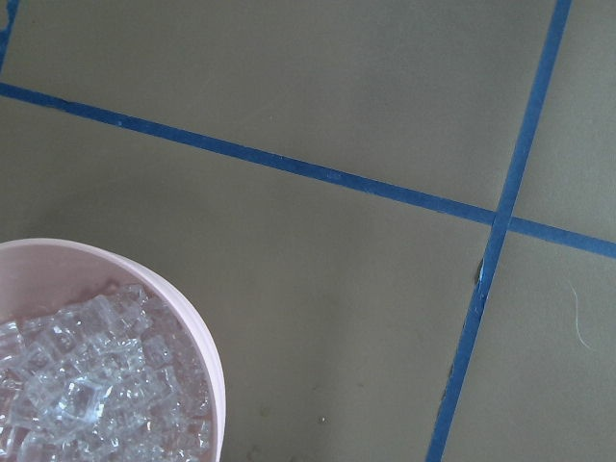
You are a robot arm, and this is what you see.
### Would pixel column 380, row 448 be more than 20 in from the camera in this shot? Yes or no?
no

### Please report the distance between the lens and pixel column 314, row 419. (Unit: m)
0.321

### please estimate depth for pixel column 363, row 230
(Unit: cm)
31.9

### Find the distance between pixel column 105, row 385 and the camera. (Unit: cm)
27.9

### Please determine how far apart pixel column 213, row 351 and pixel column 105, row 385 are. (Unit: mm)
80

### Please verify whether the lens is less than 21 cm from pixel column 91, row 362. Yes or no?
no

